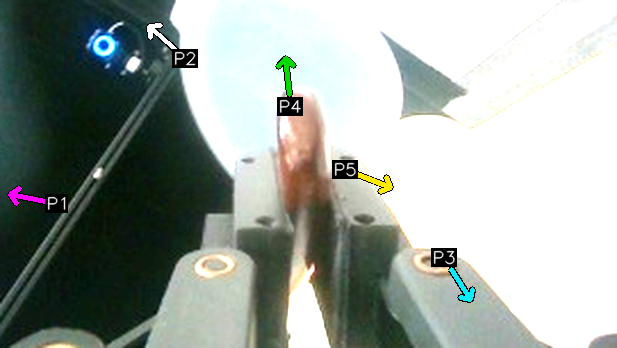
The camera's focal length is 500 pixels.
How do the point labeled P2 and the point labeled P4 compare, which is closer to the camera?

point labeled P4

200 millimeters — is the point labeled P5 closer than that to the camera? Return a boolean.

False

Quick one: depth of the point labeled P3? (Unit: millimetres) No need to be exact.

67

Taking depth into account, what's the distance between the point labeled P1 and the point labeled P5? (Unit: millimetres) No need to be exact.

1151

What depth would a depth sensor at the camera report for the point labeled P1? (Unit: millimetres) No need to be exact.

1111

